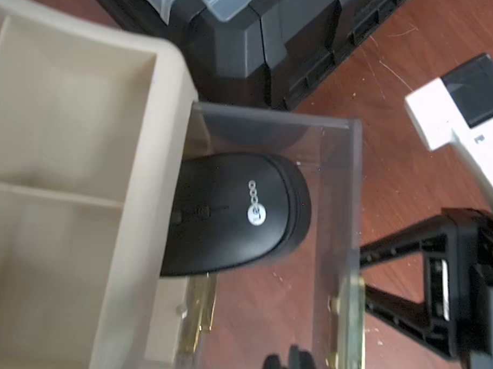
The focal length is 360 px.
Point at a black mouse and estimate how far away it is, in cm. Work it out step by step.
Pixel: (241, 206)
Edges: (223, 154), (239, 265)
Span in the image = √((239 - 223)² + (265 - 154)²) = 112 px
Actual span ≈ 5.5 cm
Distance = focal length × actual span / span in the image = 360 × 5.5 / 112 = 17.7 cm
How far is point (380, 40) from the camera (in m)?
0.45
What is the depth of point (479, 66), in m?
0.19
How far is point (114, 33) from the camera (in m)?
0.13
